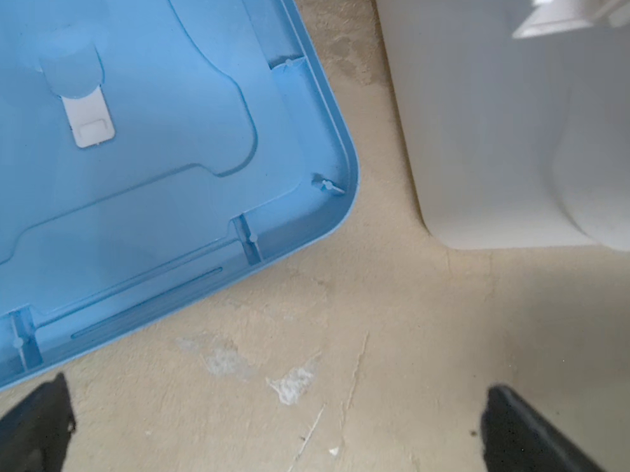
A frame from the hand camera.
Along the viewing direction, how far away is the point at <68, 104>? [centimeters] Depth: 19.6 cm.
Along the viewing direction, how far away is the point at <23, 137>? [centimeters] Depth: 18.9 cm.
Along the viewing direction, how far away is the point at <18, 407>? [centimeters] Depth: 8.3 cm.
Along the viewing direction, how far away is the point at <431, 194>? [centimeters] Depth: 23.1 cm.
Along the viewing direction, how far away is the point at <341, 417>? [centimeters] Depth: 22.6 cm.
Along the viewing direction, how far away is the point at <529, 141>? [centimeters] Depth: 15.4 cm.
